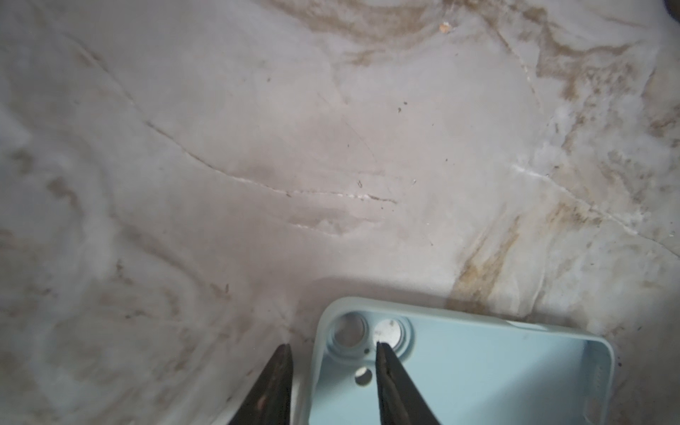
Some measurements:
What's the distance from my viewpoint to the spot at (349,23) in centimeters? 10.0 cm
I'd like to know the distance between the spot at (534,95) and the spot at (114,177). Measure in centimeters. 18.5 cm
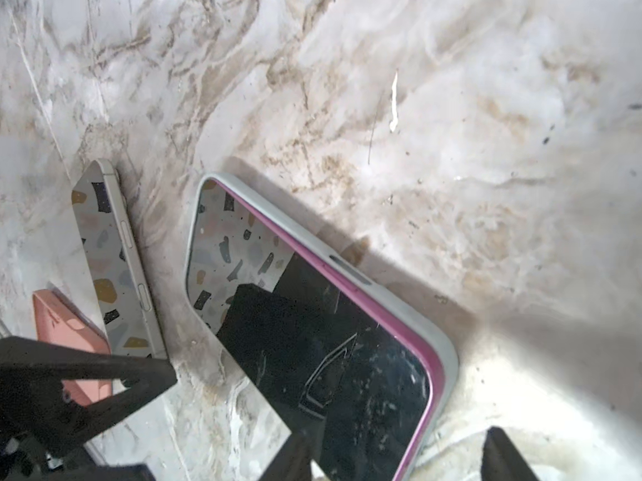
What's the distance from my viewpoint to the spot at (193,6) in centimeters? 20.9 cm
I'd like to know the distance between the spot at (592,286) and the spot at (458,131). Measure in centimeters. 5.9 cm
